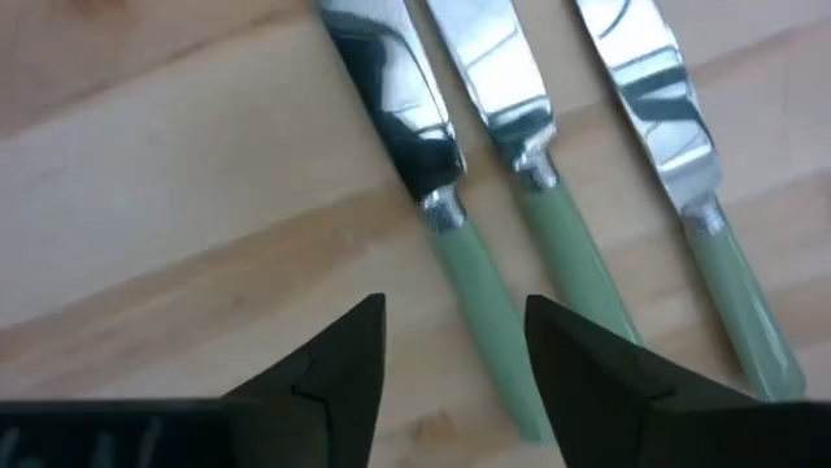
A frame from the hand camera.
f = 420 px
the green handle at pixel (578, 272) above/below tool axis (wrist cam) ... up 1 millimeter
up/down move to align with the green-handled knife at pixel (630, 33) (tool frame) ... up 68 millimeters
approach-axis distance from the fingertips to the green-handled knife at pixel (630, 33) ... 18 millimeters
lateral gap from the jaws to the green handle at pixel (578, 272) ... right 39 millimeters
